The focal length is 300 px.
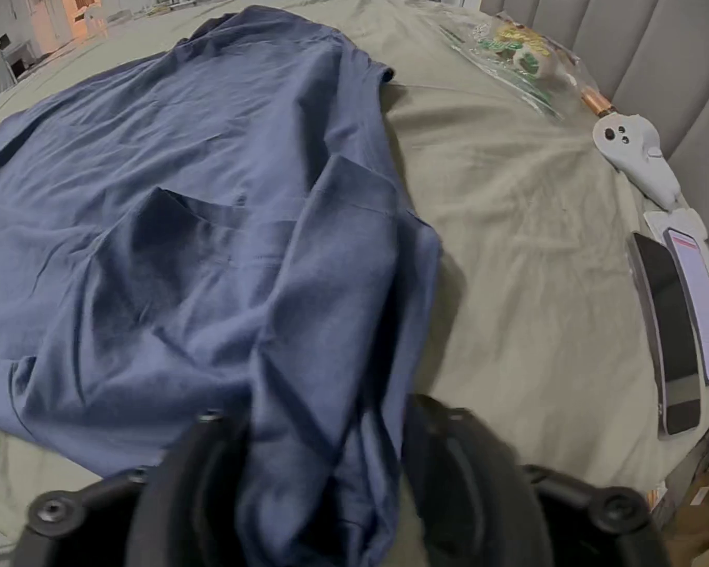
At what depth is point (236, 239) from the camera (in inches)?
5.86

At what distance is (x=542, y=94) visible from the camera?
275 millimetres

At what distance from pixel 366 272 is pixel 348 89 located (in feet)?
0.663

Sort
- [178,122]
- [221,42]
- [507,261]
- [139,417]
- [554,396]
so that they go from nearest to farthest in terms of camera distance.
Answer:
1. [139,417]
2. [554,396]
3. [507,261]
4. [178,122]
5. [221,42]

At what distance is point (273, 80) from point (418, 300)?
250mm

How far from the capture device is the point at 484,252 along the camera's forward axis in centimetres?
15.5

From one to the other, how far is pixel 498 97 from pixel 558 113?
9.7cm

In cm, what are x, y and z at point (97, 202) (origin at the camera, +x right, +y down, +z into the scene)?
(-17.8, -5.6, 14.7)

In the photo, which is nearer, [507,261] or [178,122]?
[507,261]

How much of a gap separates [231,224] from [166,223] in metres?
0.039

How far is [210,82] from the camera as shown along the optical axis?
0.229 metres

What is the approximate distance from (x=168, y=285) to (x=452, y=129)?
0.232 m

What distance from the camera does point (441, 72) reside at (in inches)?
10.62

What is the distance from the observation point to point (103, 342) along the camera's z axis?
0.361ft

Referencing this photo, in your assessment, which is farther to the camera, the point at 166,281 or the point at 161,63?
the point at 161,63

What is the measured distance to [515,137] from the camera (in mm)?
220

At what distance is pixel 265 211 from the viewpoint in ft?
0.494

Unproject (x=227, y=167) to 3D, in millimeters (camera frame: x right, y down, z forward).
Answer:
(-81, -74, 169)

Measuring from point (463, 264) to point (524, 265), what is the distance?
0.137 ft

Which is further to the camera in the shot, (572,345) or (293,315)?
(572,345)

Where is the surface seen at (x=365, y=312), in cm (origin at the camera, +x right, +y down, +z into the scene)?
(0.4, 1.1, 11.4)

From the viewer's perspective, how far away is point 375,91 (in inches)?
8.25

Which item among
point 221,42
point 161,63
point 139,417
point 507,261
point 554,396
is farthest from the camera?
point 221,42
